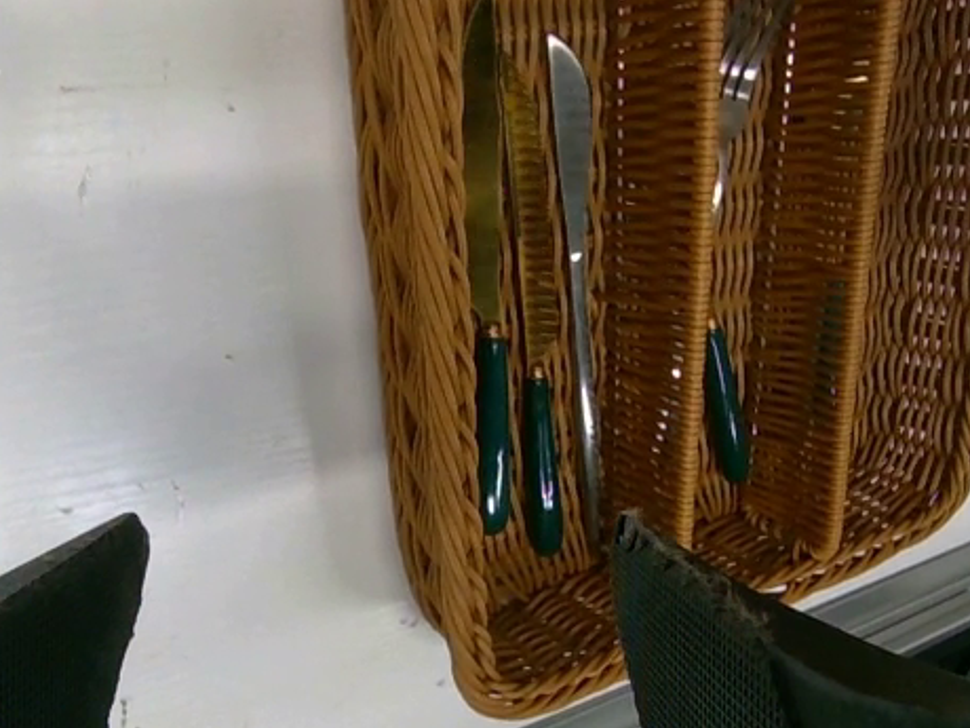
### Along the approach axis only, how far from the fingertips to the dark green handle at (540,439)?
Estimated 4.9 in.

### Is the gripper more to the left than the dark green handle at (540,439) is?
Yep

